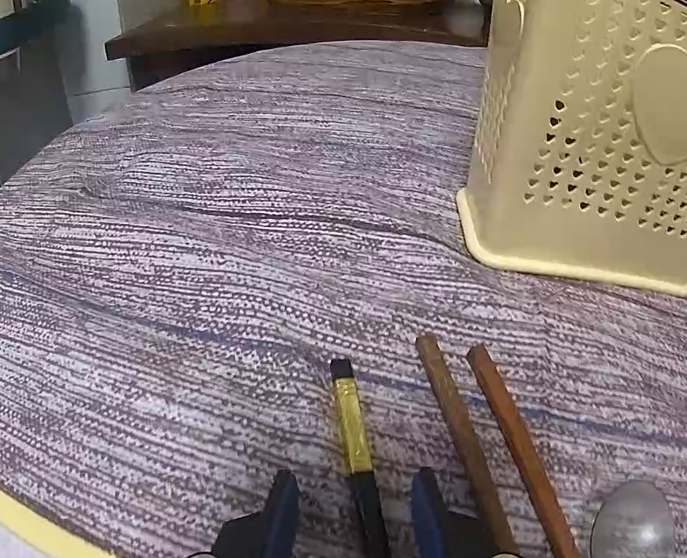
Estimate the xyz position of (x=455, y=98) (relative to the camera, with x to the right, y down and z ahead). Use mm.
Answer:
(90, -153, 344)

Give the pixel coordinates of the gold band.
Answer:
(352, 421)

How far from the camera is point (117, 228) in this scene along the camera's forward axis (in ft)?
0.678

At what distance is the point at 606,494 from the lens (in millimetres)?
117

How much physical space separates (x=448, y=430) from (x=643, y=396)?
0.278 ft

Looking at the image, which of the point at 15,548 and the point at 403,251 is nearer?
the point at 15,548

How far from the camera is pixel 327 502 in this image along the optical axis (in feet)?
0.383

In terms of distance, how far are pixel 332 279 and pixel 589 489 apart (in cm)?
12.5

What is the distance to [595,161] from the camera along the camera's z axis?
0.152 m

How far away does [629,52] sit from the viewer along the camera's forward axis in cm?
11.6

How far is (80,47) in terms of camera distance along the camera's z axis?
68.2 cm

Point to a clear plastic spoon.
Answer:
(633, 534)

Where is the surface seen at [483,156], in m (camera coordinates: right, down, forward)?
(0.061, -0.057, 0.190)

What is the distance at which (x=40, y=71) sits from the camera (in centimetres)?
64.8

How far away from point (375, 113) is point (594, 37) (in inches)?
7.95

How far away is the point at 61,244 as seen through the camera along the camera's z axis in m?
0.200

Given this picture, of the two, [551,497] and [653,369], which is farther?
[653,369]

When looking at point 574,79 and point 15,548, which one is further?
point 574,79

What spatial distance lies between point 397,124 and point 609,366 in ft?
0.687
